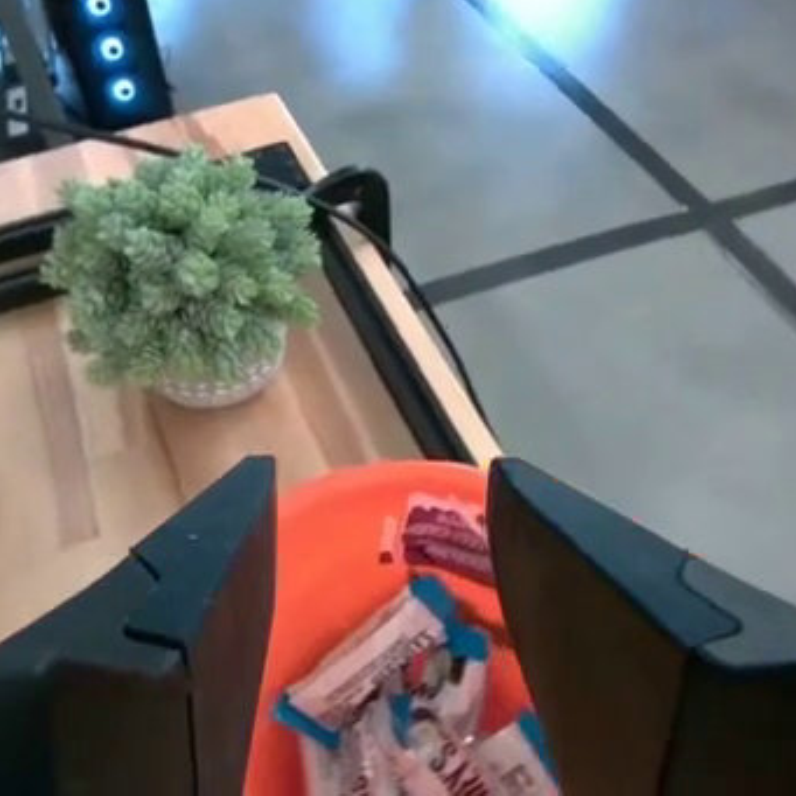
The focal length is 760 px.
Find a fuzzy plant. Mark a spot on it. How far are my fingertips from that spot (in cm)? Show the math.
Where the fingertips would meet: pixel (404, 500), depth: about 10.9 cm
Fuzzy plant: pixel (180, 271), depth: about 37.0 cm
Forward = object depth - fingertip depth = 37.0 - 10.9 = 26.1 cm
Right of the fingertips: about -8.4 cm
Down from the fingertips: about -6.7 cm
Straight-line distance = sqrt(forward^2 + right^2 + down^2) = sqrt(26.1^2 + (-8.4)^2 + (-6.7)^2) = 28.2 cm
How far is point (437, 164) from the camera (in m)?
2.039
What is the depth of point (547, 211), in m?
1.883
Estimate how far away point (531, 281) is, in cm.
172.1
